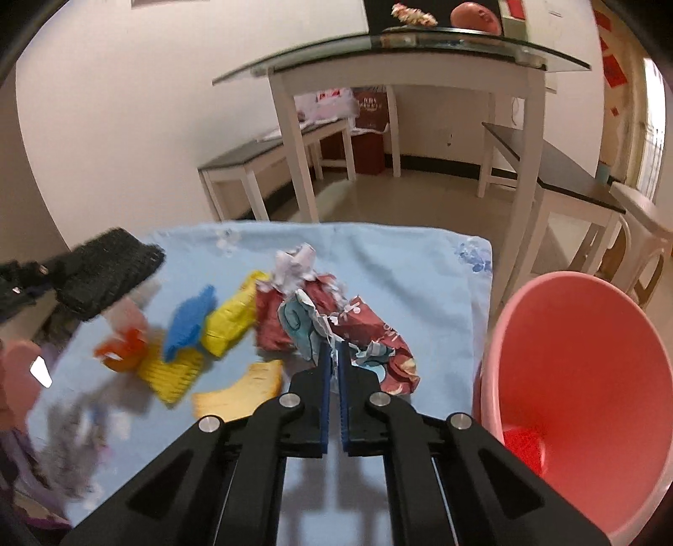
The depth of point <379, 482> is 4.6 inches.
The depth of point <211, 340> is 7.8 inches.
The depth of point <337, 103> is 49.9 inches.
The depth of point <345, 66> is 16.5 inches.
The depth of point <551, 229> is 39.3 inches.
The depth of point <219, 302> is 10.0 inches.
